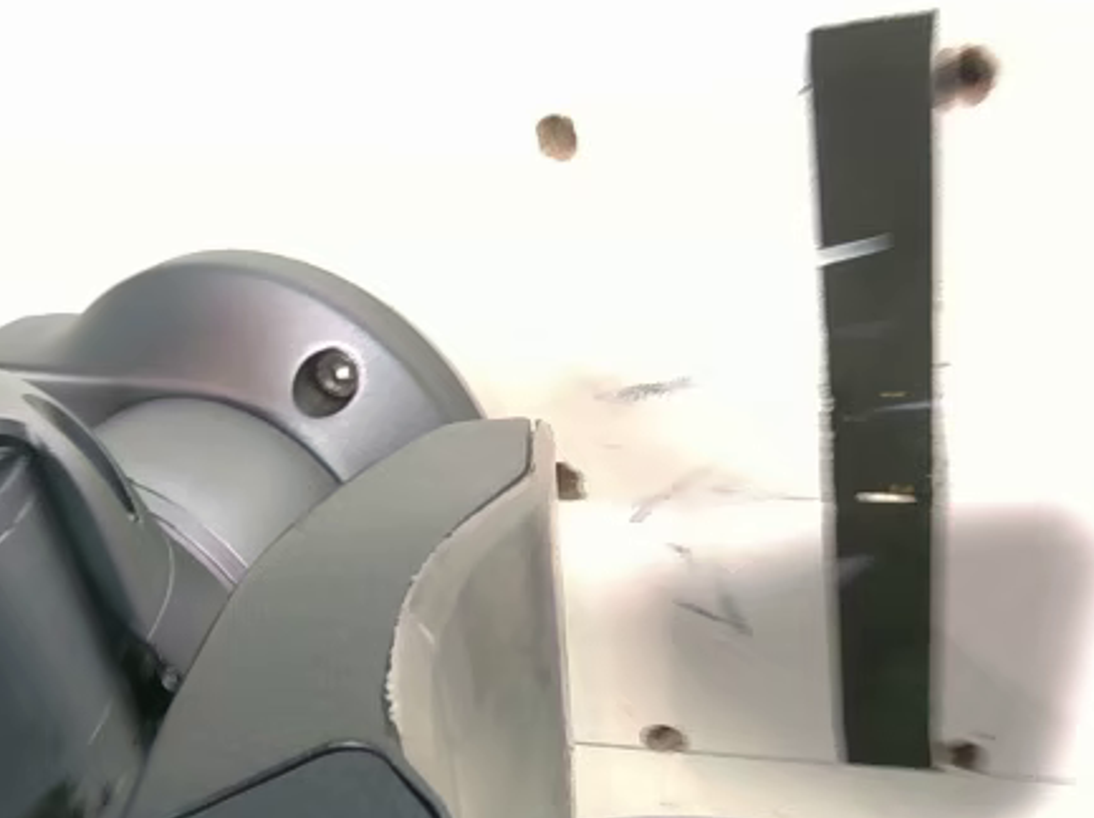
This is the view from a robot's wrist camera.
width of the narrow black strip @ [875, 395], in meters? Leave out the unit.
0.019
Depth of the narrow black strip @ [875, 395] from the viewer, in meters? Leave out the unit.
0.179
